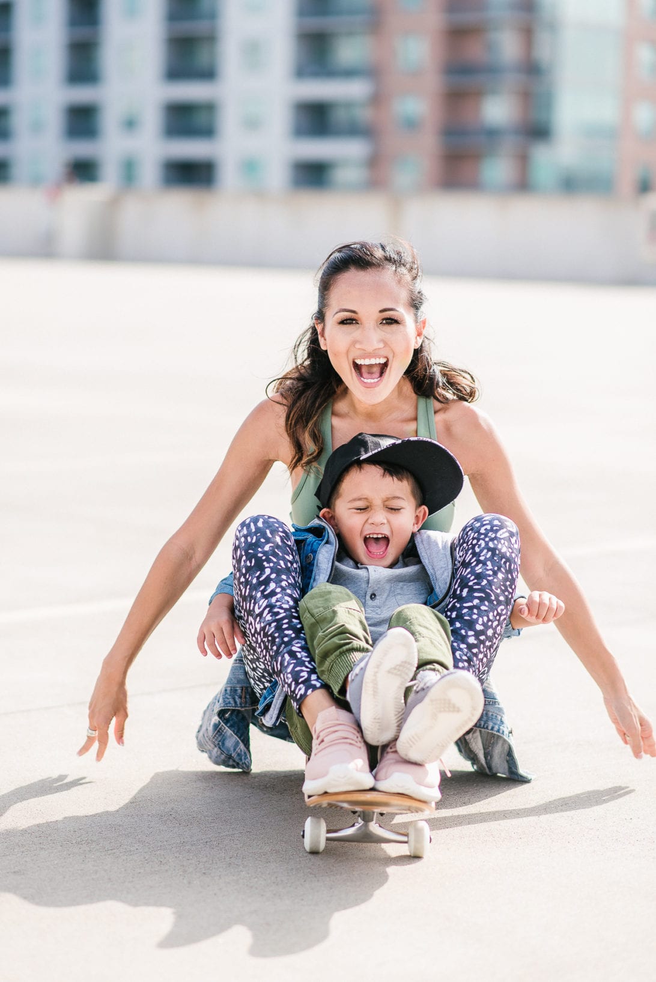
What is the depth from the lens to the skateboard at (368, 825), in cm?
319.3
